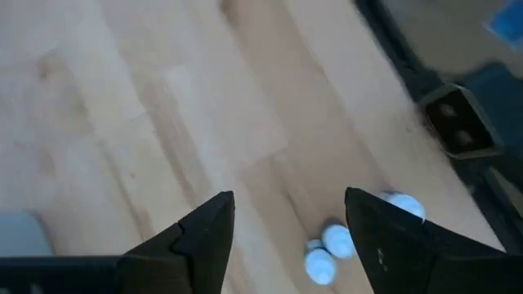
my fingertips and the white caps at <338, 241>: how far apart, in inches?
2.4
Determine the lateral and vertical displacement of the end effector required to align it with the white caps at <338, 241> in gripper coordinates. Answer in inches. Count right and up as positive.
[1.3, -1.8]
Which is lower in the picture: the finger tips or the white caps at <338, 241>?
the white caps at <338, 241>
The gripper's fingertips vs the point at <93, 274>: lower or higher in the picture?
higher
